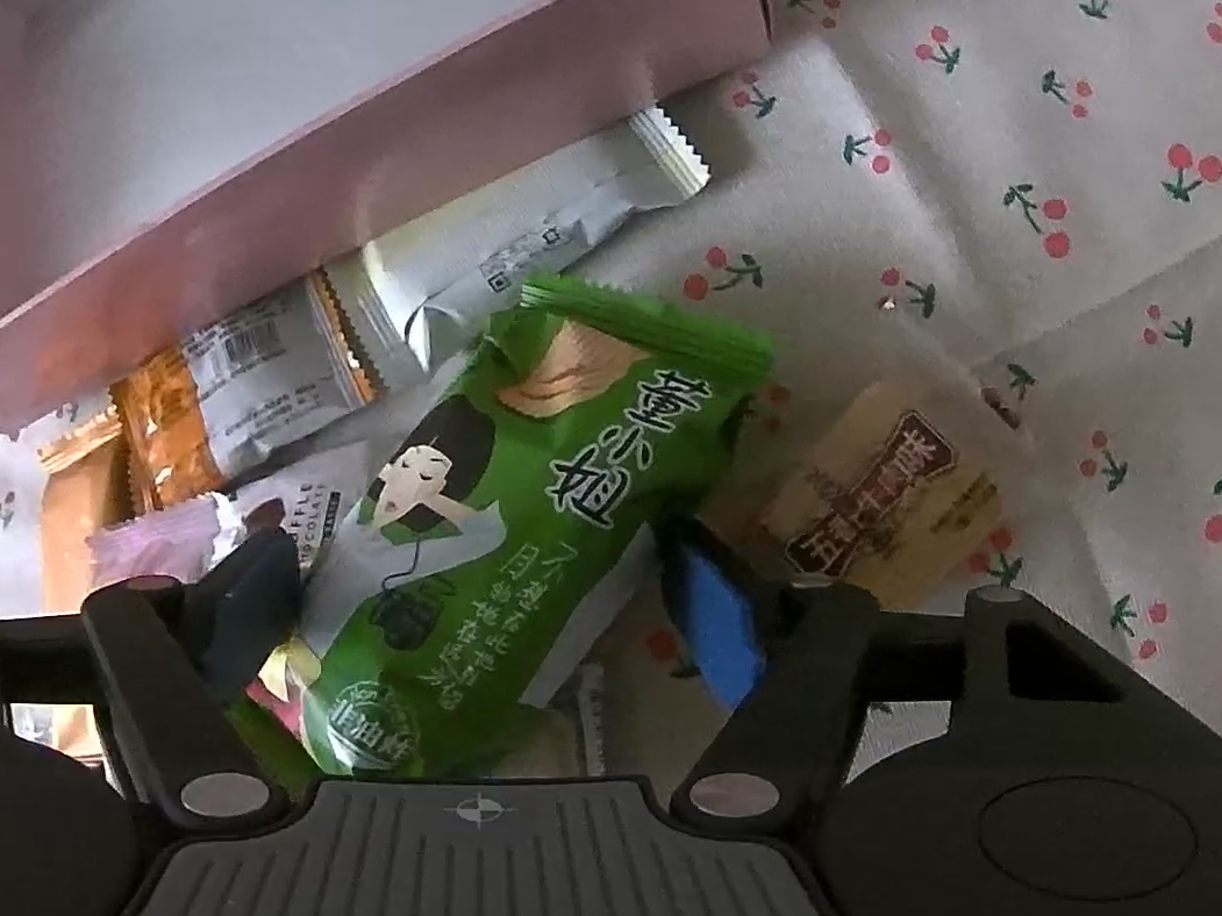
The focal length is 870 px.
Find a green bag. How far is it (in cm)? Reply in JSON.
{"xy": [495, 545], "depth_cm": 13.5}
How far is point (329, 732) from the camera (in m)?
0.126
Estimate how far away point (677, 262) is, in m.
0.191
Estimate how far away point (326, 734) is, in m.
0.127
